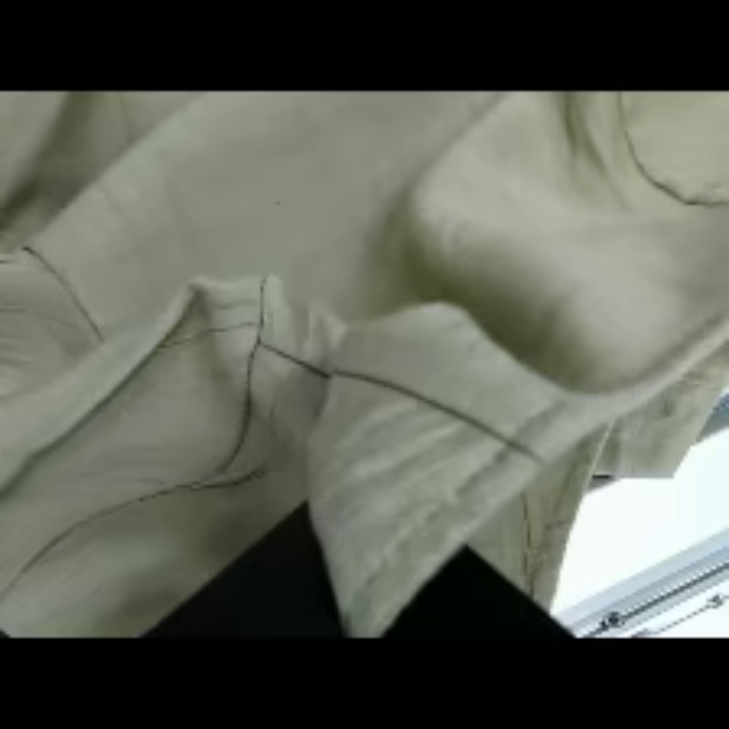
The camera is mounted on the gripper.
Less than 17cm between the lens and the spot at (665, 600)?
No
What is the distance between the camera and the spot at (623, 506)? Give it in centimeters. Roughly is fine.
That's 37cm.
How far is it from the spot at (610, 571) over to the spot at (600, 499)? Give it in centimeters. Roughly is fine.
About 4cm, straight-line.
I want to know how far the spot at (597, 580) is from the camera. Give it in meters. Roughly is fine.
Estimated at 0.39m.
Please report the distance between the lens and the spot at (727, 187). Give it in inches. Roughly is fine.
Roughly 12in.
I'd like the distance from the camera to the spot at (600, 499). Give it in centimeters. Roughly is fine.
Close to 37cm.
